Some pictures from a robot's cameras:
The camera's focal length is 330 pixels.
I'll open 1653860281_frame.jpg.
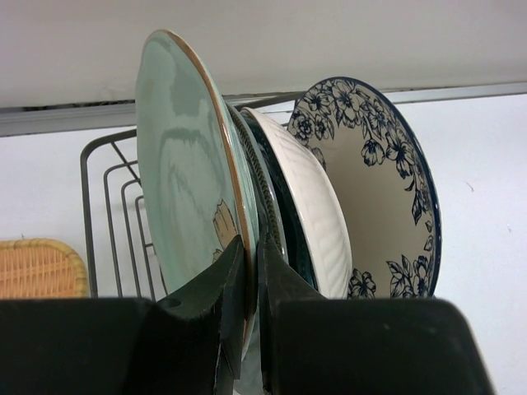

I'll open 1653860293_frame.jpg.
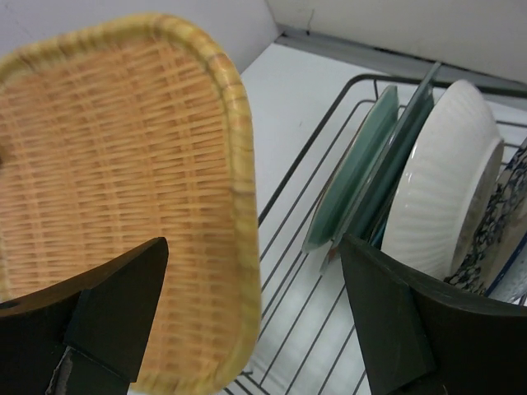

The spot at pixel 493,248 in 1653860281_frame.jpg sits 39.5 centimetres from the camera.
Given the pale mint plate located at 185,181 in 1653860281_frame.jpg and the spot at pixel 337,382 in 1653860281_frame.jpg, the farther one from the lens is the pale mint plate located at 185,181 in 1653860281_frame.jpg.
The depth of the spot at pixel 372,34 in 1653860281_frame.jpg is 43.3 centimetres.
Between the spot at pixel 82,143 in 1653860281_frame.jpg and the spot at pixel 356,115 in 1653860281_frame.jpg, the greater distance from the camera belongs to the spot at pixel 82,143 in 1653860281_frame.jpg.
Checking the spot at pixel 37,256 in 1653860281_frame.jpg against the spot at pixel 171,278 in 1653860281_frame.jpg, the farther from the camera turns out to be the spot at pixel 37,256 in 1653860281_frame.jpg.
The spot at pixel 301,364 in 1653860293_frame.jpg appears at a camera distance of 37.3 centimetres.
